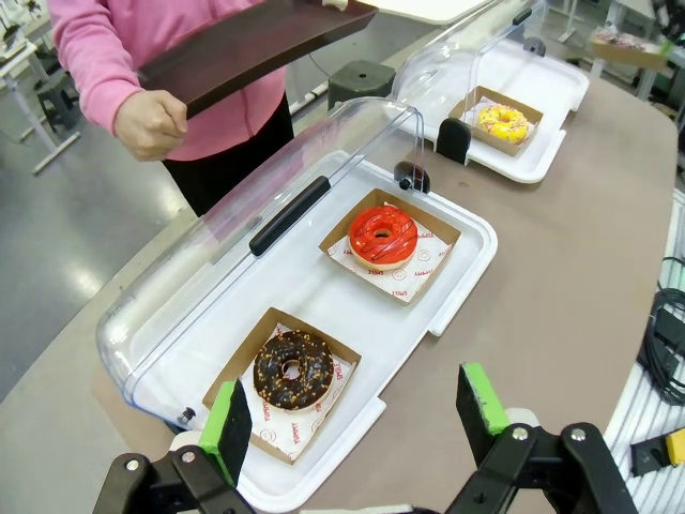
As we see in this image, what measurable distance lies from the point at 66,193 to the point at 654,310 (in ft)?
9.60

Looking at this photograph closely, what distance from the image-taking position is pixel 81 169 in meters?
2.21

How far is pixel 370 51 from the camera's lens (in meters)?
2.54

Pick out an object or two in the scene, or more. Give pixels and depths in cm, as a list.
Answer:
- chocolate donut (292, 371): 42.4 cm
- red donut (382, 233): 51.1 cm

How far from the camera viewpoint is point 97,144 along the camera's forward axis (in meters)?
2.33

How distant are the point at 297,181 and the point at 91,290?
1.80m

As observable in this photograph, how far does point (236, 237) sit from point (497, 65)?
74.6cm

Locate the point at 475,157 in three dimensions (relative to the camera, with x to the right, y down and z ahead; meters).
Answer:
(0.211, -0.165, 0.576)

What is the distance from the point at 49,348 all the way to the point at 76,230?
0.74 metres

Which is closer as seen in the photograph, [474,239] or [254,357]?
[254,357]

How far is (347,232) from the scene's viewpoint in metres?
0.53

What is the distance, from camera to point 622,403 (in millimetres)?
503

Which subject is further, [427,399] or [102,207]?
[102,207]

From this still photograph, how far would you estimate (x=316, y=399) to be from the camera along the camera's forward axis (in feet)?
1.32

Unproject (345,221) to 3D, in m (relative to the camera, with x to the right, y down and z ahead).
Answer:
(0.004, -0.056, 0.526)

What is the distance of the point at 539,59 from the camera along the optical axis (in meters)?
0.75

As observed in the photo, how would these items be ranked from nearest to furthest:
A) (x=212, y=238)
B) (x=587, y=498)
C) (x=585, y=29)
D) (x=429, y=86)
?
(x=587, y=498) < (x=212, y=238) < (x=429, y=86) < (x=585, y=29)

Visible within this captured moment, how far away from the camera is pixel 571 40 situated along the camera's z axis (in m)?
2.52
